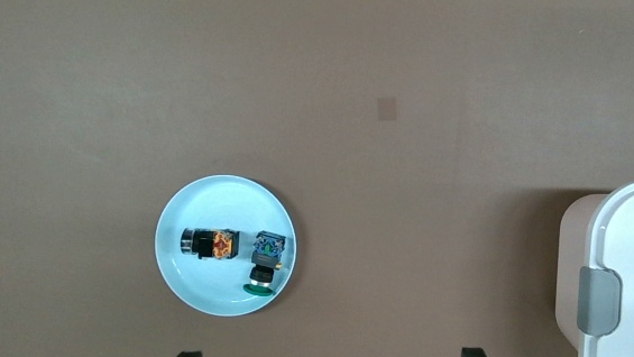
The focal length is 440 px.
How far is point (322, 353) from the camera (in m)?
0.584
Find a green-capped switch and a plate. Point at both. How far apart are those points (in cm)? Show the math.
Green-capped switch: at (266, 259), depth: about 54.8 cm
Plate: at (191, 280), depth: about 58.2 cm
Gap across the image: about 11.4 cm
Depth gap = 58.2 - 54.8 = 3.4 cm
Distance = sqrt(gap across the image^2 + depth gap^2) = sqrt(11.4^2 + 3.4^2) = 11.9 cm
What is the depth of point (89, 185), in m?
0.579
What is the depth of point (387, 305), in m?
0.578
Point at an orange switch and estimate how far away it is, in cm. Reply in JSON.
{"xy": [211, 246], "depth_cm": 54.9}
